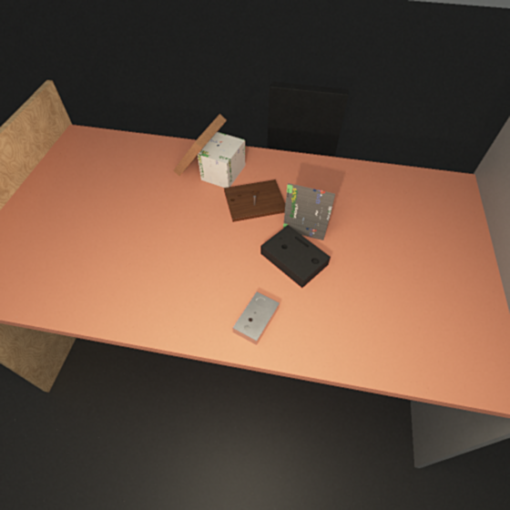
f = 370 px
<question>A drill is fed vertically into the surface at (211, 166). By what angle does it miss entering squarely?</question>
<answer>90 degrees</answer>
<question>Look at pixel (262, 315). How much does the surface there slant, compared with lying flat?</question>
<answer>0 degrees</answer>
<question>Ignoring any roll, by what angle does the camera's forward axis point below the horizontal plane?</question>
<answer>54 degrees</answer>
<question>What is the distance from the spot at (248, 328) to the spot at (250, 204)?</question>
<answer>0.445 m</answer>
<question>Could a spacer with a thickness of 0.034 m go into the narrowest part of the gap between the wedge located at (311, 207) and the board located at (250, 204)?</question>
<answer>no</answer>
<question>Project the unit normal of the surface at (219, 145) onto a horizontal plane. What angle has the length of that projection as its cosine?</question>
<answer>90 degrees</answer>
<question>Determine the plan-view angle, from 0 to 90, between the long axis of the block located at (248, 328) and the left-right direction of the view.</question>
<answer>60 degrees</answer>
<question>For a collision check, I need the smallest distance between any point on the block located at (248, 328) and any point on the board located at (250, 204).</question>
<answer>0.286 m</answer>
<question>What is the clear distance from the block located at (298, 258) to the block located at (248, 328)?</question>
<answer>0.092 m</answer>
